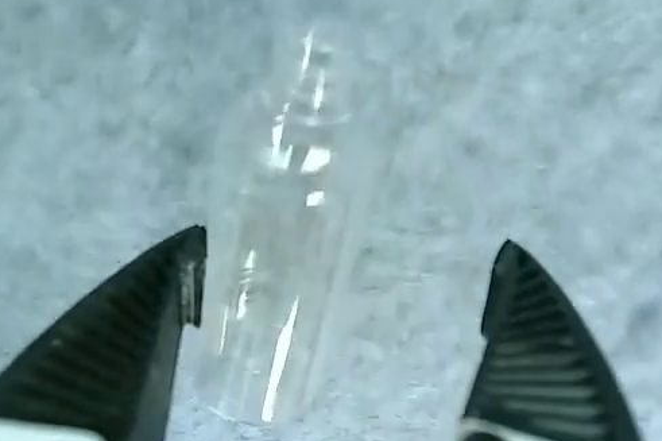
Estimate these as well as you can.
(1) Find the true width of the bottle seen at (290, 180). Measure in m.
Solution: 0.047m.
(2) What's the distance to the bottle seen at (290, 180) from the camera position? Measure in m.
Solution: 0.177m.
